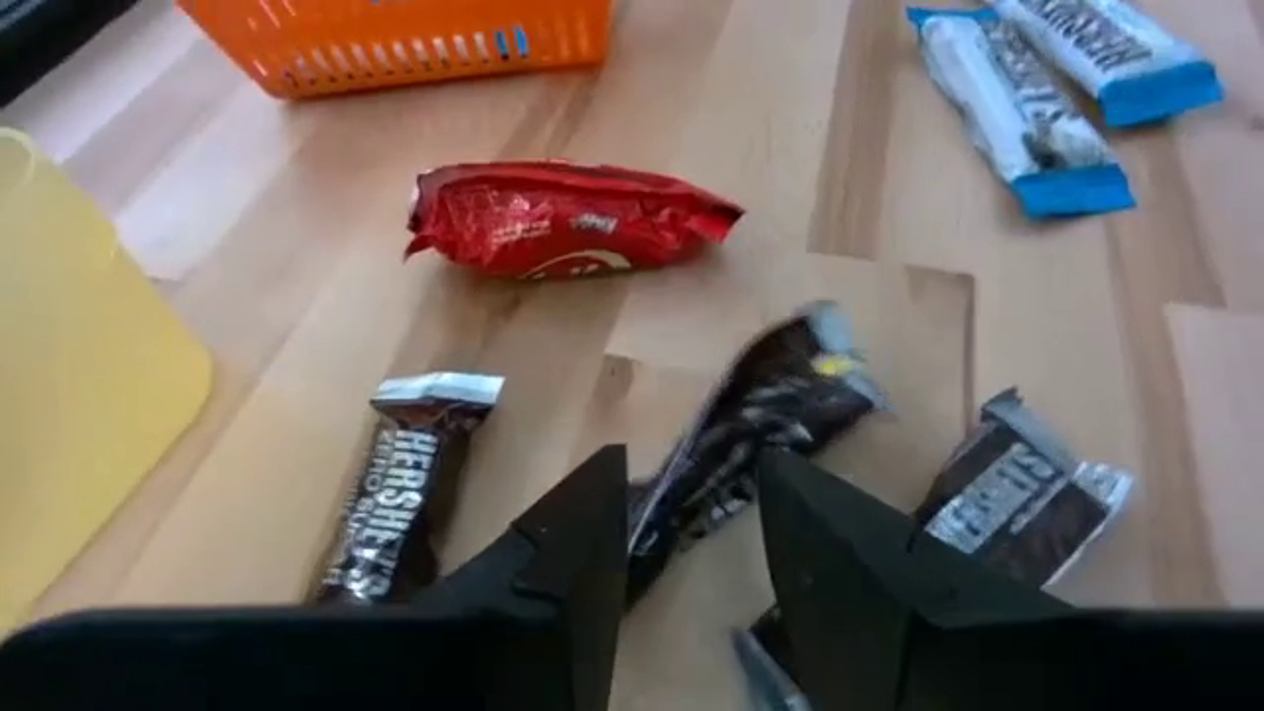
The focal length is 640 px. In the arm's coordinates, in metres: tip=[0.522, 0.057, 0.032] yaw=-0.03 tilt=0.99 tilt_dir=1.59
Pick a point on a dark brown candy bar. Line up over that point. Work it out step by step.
Dark brown candy bar: pixel (761, 423)
Going straight down, the gripper lands at: (698, 526)
Gap right in the picture ≈ 0.014 m
Gap up in the picture ≈ 0.018 m
Picture right, in the arm's axes = (cos(yaw), sin(yaw)) = (cos(-0.03), sin(-0.03)) = (1.000, -0.030)
Picture up, in the arm's axes = (-sin(yaw), cos(yaw)) = (0.030, 1.000)
Move = gap right × picture right + gap up × picture up = 0.014 × (1.000, -0.030) + 0.018 × (0.030, 1.000) = (0.015, 0.018) m
New position = tip + move = (0.522, 0.057) + (0.015, 0.018) = (0.537, 0.075) m
Distance to move = √(0.015² + 0.018²) = 0.023 m
Lined up already (within 0.02 m)? 0.023 ≥ 0.02, so no
